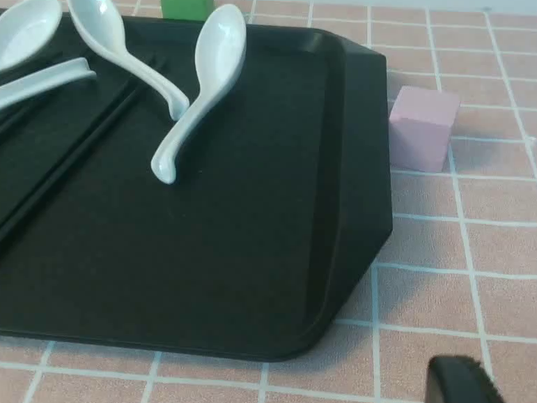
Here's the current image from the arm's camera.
Input: How much is the distance from the black tray seen at (218, 268) to the chopsticks seen at (37, 192)? I need it in cm.
Output: 12
Input: How much is the distance from the pink cube seen at (422, 129) to the pink tablecloth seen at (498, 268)? I need it in cm.
Output: 9
Input: Do you know how wide the pink cube is? I need it in cm.
Output: 4
Input: If I'm looking through this camera, how far away is the pink tablecloth? I need it in cm.
Output: 32
